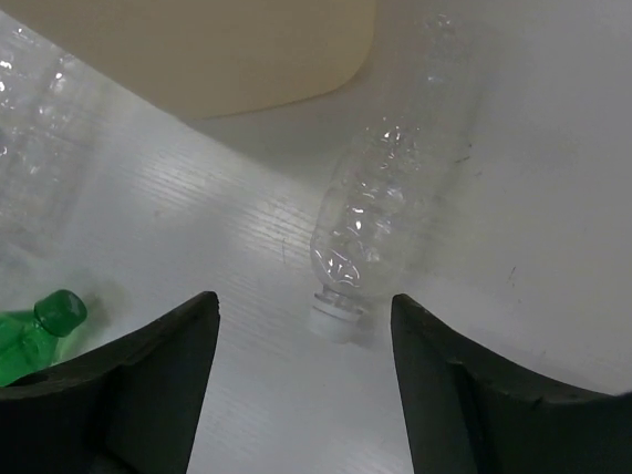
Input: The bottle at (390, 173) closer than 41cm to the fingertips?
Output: Yep.
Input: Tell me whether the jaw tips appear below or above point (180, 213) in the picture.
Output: Below.
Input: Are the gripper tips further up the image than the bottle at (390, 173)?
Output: Nope.
